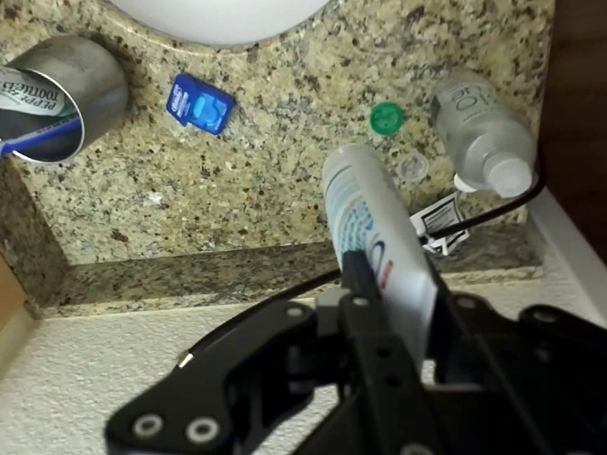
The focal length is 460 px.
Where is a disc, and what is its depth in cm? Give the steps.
Location: (386, 119)
Opposite edges: (369, 119), (403, 119)
Span in the image = 403 − 369 = 34 px
Physical span ≈ 3.3 cm
Distance = focal length × physical span / span in the image = 460 × 3.3 / 34 = 44.6 cm
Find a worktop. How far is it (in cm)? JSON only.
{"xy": [257, 189], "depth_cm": 51.6}
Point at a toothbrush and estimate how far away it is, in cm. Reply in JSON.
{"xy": [16, 144], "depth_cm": 37.6}
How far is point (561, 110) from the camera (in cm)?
130.6
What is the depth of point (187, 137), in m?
0.49
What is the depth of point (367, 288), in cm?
13.8
